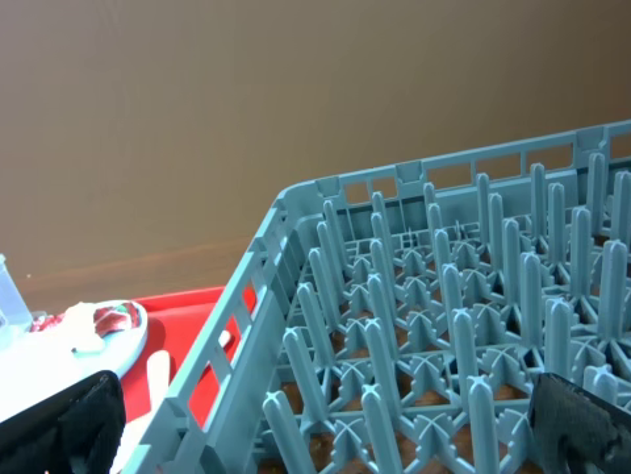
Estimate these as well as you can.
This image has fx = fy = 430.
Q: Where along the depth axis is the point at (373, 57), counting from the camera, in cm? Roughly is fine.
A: 54
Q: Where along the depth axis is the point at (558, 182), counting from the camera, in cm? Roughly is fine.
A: 45
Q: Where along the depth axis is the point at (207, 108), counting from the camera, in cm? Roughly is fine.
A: 58
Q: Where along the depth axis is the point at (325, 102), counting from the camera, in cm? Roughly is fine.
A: 56
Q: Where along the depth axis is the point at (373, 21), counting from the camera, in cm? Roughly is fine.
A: 52
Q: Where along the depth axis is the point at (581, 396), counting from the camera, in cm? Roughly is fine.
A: 8
